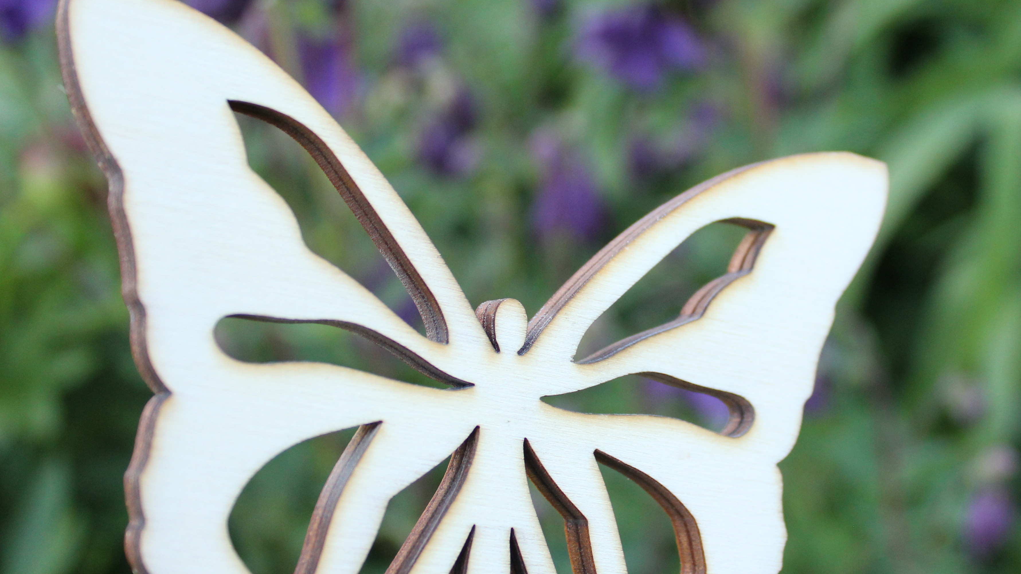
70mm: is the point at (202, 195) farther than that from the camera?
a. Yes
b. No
a. Yes
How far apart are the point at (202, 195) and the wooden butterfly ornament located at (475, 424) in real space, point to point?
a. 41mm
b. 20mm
a. 41mm
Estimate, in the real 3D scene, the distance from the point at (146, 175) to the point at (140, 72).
11mm
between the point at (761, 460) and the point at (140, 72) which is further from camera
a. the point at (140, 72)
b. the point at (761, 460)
b. the point at (761, 460)
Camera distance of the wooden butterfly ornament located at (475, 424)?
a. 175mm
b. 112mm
a. 175mm
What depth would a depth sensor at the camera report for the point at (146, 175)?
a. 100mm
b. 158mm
b. 158mm
